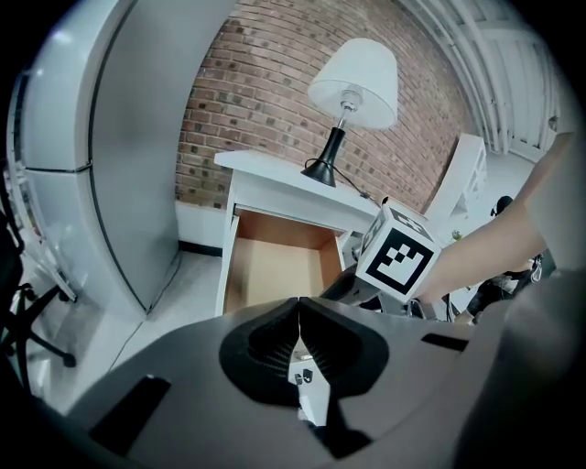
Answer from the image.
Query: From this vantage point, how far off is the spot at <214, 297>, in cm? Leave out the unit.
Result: 67.8
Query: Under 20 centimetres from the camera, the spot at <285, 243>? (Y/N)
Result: N.
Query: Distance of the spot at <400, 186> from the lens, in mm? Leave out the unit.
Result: 1004
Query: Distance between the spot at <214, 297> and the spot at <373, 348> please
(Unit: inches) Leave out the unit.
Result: 33.9
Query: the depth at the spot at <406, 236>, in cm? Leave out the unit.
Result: 10.6
